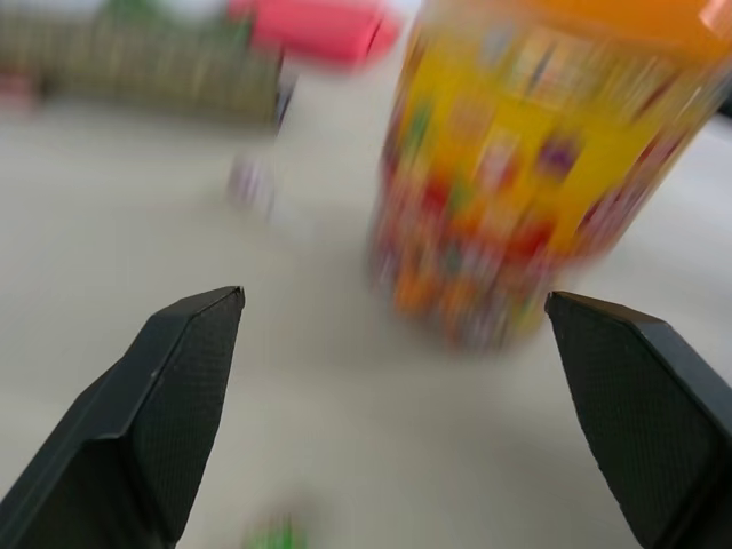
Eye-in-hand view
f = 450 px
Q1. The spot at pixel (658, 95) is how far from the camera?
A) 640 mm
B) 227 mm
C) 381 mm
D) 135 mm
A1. D

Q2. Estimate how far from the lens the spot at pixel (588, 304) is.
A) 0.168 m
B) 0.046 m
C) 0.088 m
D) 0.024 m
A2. C

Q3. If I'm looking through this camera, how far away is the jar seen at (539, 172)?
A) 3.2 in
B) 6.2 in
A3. B

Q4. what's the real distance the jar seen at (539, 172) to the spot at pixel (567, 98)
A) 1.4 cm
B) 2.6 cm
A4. B

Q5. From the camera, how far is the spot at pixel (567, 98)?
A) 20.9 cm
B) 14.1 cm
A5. B

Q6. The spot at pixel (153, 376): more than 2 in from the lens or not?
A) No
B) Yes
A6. B

